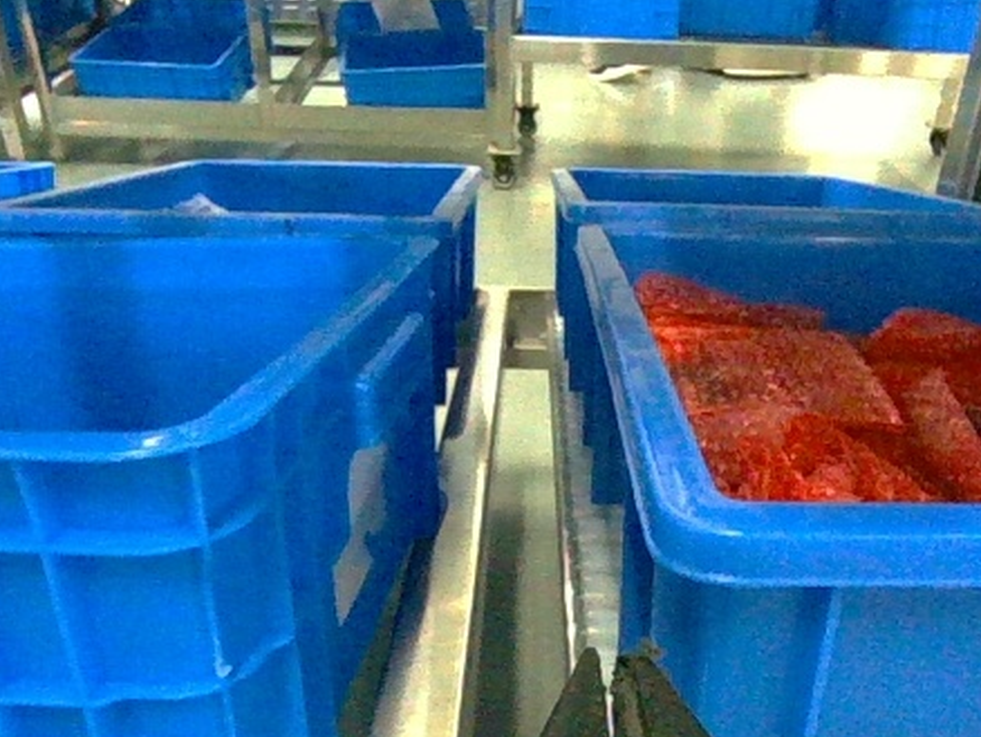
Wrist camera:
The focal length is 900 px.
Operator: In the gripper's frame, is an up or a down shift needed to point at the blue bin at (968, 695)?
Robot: For pointing at the blue bin at (968, 695), the required vertical shift in the gripper's own frame is down.
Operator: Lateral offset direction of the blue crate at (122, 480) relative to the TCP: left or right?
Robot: Compared with the jaws, the blue crate at (122, 480) is off to the left.
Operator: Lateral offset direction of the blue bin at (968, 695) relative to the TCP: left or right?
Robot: Compared with the jaws, the blue bin at (968, 695) is off to the right.
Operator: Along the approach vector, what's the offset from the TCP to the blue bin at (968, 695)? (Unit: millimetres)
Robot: Measured along the approach axis, the fingertips are short of the blue bin at (968, 695) by 103 mm.
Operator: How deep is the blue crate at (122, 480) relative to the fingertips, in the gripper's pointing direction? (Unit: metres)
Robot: The approach-axis offset between the TCP and the blue crate at (122, 480) is 0.114 m.
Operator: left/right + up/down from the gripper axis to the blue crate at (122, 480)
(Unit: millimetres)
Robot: The sideways and vertical offset from the gripper's axis to the blue crate at (122, 480) is 114 mm to the left and 45 mm down.
